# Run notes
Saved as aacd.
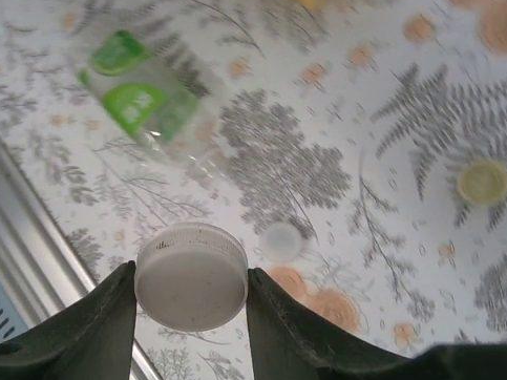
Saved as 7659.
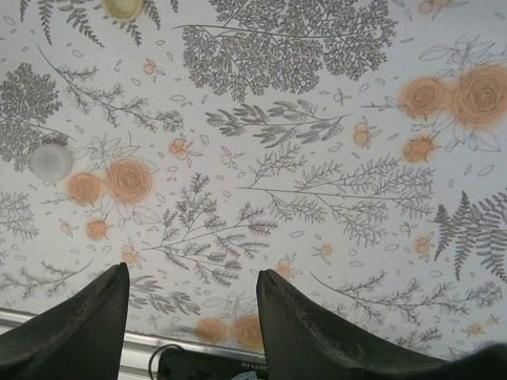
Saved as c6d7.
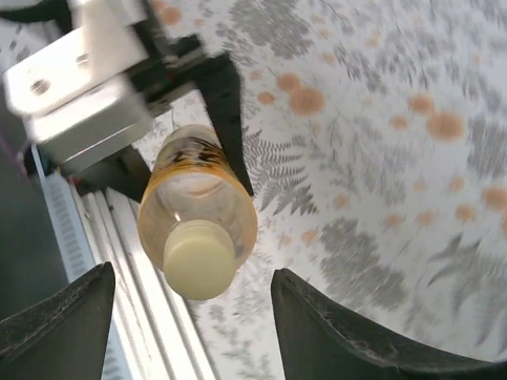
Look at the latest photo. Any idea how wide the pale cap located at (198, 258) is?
2.9 cm
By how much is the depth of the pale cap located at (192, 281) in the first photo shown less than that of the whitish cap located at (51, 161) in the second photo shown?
22.3 cm
